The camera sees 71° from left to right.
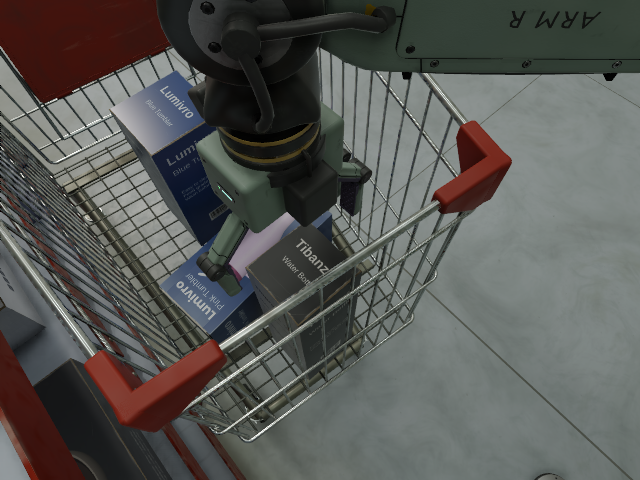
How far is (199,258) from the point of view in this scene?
0.34m

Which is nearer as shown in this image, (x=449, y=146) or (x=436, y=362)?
(x=436, y=362)

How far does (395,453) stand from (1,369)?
36.12 inches

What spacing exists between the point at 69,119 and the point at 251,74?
5.366ft

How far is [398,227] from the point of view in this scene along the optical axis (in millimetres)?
345

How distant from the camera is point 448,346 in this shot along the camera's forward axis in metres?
1.17

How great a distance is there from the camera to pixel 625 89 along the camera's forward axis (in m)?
1.57

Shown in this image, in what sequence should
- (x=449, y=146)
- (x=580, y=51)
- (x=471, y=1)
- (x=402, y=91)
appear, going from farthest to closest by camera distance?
1. (x=402, y=91)
2. (x=449, y=146)
3. (x=580, y=51)
4. (x=471, y=1)

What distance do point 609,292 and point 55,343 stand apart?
4.306 ft

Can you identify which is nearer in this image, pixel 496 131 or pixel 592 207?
pixel 592 207

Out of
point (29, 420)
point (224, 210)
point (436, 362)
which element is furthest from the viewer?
point (436, 362)

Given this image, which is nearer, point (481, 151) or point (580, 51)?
point (580, 51)

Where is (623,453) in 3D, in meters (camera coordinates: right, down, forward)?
(0.704, 0.495, 1.043)

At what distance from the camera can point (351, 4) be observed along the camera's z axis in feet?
0.60

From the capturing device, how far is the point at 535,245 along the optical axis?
50.99 inches

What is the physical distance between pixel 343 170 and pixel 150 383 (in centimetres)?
20.4

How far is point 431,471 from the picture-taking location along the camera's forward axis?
103.3 centimetres

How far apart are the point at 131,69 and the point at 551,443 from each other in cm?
176.4

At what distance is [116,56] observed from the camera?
2.626 ft

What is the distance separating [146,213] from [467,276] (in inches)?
37.90

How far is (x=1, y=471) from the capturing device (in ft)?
0.95

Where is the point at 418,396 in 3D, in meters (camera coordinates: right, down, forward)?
(0.243, 0.386, 1.109)

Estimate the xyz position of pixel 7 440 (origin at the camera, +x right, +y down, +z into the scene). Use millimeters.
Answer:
(-206, 132, 297)
